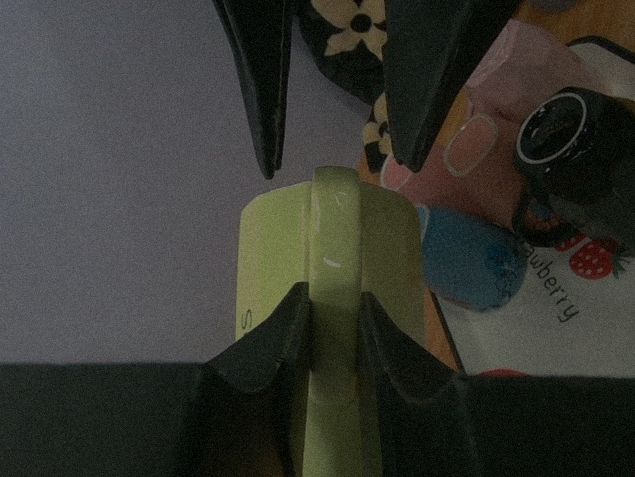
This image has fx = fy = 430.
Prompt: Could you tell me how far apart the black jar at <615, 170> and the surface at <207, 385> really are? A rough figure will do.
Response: 27 centimetres

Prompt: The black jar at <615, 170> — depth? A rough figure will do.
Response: 23 centimetres

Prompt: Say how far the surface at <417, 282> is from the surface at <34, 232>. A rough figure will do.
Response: 55 centimetres

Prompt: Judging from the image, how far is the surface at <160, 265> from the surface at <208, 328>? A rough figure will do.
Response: 12 centimetres

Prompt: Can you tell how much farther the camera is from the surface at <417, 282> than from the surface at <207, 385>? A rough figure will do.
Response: 13 centimetres

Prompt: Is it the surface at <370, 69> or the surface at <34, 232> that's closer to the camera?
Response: The surface at <34, 232>

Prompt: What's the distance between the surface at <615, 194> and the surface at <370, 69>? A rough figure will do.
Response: 48 centimetres

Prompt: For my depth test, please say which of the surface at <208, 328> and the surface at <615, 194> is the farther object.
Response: The surface at <208, 328>

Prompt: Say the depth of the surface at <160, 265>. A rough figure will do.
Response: 62 centimetres

